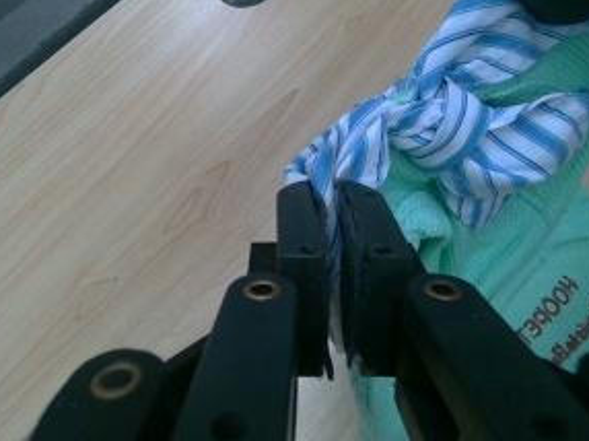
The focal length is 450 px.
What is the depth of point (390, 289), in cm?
7.4
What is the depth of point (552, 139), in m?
0.11
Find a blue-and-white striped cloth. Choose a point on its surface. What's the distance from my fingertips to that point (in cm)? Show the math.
Where the fingertips would meet: pixel (318, 223), depth ≈ 11.4 cm
Blue-and-white striped cloth: pixel (493, 149), depth ≈ 11.3 cm
Ahead = object depth − fingertip depth = 11.3 − 11.4 = -0.1 cm
Right of the fingertips ≈ 4.4 cm
Down from the fingertips ≈ -1.9 cm
Straight-line distance = √(ahead² + right² + down²) = √((-0.1)² + 4.4² + (-1.9)²) = 4.8 cm
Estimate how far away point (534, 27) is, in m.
0.12
